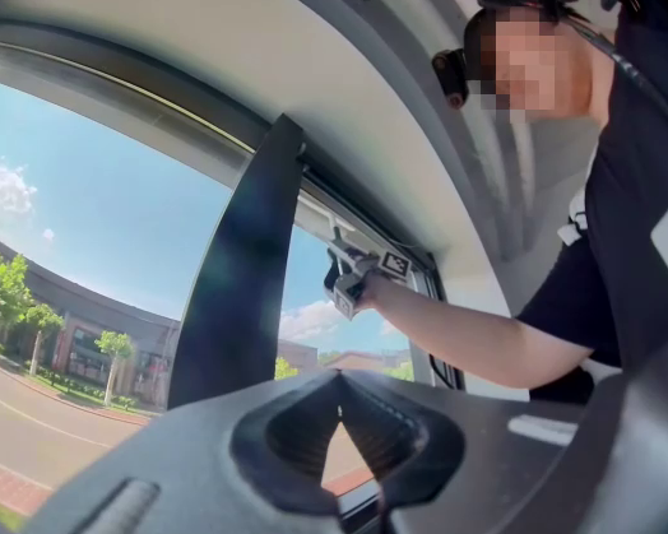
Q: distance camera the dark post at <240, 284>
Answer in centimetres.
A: Approximately 19.4 cm
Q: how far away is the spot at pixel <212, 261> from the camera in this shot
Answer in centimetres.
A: Approximately 17.4 cm
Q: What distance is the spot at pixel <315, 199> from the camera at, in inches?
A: Approximately 21.1 in
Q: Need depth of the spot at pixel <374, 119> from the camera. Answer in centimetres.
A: Approximately 44.8 cm
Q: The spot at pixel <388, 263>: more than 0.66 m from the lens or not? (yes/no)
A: No
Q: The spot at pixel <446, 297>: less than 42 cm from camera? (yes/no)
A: No
